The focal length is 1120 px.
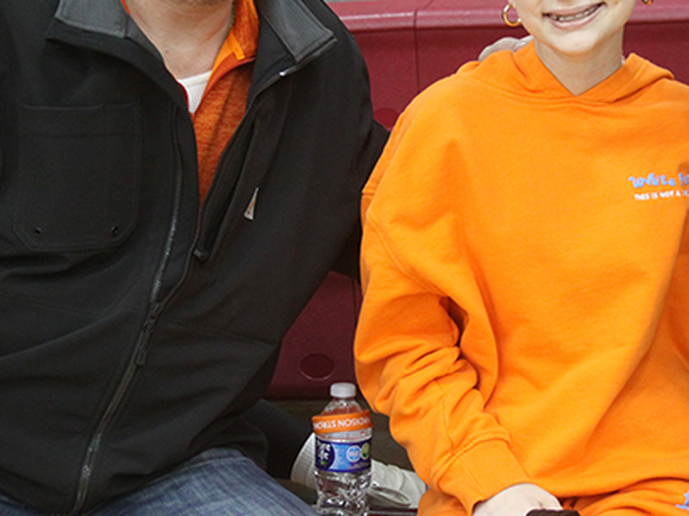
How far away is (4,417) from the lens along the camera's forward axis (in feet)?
4.51

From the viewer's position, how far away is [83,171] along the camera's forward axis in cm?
138

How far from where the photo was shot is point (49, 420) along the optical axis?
1.38 m

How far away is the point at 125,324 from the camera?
1372 mm

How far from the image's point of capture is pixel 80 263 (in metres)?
1.40

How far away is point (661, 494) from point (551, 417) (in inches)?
6.0

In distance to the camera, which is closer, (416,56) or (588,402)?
(588,402)

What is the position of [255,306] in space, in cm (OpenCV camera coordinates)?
(-11, 6, 143)

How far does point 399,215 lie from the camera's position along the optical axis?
1337 millimetres

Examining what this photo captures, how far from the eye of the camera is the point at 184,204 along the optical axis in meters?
1.40

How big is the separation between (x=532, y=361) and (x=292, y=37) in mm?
507

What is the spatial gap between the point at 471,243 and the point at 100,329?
0.45 m

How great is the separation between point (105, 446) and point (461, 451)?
425mm

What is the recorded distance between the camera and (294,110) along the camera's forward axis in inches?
57.2

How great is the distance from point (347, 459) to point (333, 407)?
4.6 inches

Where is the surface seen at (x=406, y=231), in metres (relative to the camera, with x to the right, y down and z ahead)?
(0.07, -0.03, 1.34)

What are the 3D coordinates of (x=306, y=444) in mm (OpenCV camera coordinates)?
(-56, 282, 1734)

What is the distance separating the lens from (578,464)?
1312 millimetres

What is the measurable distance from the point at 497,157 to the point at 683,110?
0.24 meters

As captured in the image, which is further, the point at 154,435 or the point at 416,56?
the point at 416,56
